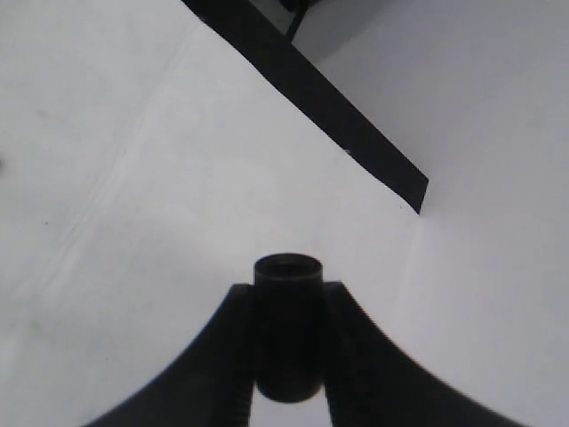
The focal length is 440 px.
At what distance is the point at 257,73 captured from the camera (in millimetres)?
454

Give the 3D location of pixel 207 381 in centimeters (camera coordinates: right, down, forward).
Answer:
(-1.3, 3.1, 7.2)

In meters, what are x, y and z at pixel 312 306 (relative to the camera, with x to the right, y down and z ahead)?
(0.007, 0.029, 0.110)

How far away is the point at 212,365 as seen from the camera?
0.254 ft

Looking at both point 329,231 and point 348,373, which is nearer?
point 348,373

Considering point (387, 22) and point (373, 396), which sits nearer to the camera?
point (373, 396)

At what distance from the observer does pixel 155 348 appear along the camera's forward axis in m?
0.364

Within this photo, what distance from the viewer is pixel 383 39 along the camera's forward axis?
959 millimetres

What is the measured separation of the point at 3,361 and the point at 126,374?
0.088 meters

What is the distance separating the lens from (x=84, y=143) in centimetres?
34.5

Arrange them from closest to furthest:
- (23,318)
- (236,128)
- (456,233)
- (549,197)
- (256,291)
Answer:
(256,291) → (23,318) → (236,128) → (549,197) → (456,233)

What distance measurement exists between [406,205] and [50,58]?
0.446 m

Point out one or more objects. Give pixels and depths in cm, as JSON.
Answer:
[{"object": "dark strip", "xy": [302, 93], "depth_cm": 49.2}, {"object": "black sleeve", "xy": [286, 338], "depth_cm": 10.9}]

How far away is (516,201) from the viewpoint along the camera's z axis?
0.515 metres

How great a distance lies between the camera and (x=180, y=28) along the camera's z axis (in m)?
0.404

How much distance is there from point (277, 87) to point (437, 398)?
430 mm

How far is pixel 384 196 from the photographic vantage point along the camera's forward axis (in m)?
0.564
